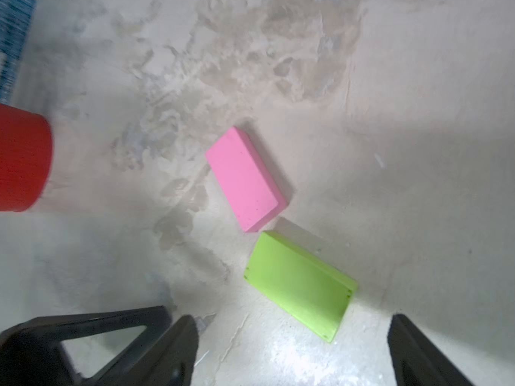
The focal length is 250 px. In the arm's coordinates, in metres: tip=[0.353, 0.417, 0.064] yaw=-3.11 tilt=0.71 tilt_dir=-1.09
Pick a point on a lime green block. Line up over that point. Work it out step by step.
Lime green block: pixel (301, 283)
Spot straight below the gripper: (321, 305)
Error right in the picture ≈ -0.012 m
Error up in the picture ≈ 0.009 m
Picture right, in the arm's axes = (cos(yaw), sin(yaw)) = (cos(-3.11), sin(-3.11)) = (-1.000, -0.032)
Picture up, in the arm's axes = (-sin(yaw), cos(yaw)) = (0.032, -1.000)
Move = error right · picture right + error up · picture up = -0.012 · (-1.000, -0.032) + 0.009 · (0.032, -1.000) = (0.012, -0.009) m
Goal = tip + move = (0.353, 0.417) + (0.012, -0.009) = (0.365, 0.408) m
Distance to move = √(0.012² + (-0.009)²) = 0.015 m
Lined up before the move (within 0.02 m)? 0.015 < 0.02, so yes
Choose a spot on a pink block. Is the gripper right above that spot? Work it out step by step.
Pink block: pixel (246, 178)
Spot straight below the gripper: (321, 305)
Error right in the picture ≈ -0.048 m
Error up in the picture ≈ 0.067 m
Picture right, in the arm's axes = (cos(yaw), sin(yaw)) = (cos(-3.11), sin(-3.11)) = (-1.000, -0.032)
Picture up, in the arm's axes = (-sin(yaw), cos(yaw)) = (0.032, -1.000)
Move = error right · picture right + error up · picture up = -0.048 · (-1.000, -0.032) + 0.067 · (0.032, -1.000) = (0.050, -0.065) m
Goal = tip + move = (0.353, 0.417) + (0.050, -0.065) = (0.403, 0.352) m
Distance to move = √(0.050² + (-0.065)²) = 0.082 m
Lined up (within 0.02 m)? 0.082 ≥ 0.02, so no
